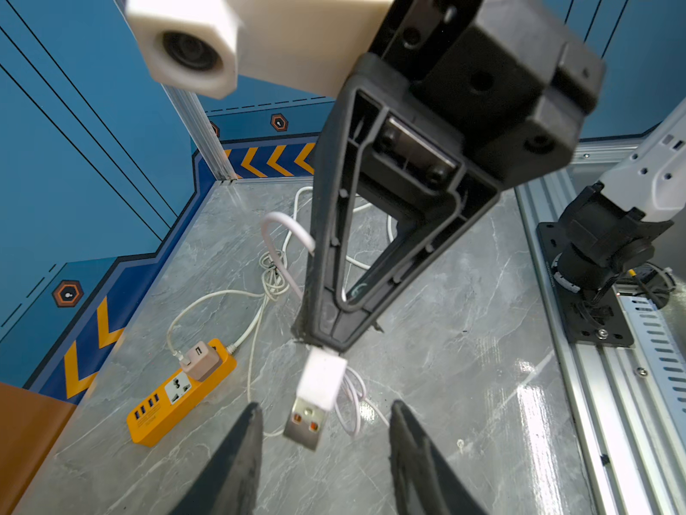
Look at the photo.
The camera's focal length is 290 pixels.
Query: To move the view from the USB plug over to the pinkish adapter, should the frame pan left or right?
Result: left
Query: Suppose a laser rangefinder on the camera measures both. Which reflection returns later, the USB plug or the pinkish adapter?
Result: the pinkish adapter
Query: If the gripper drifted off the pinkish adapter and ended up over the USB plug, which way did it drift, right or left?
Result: right
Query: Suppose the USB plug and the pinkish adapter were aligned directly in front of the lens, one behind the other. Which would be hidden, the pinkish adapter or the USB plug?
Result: the pinkish adapter
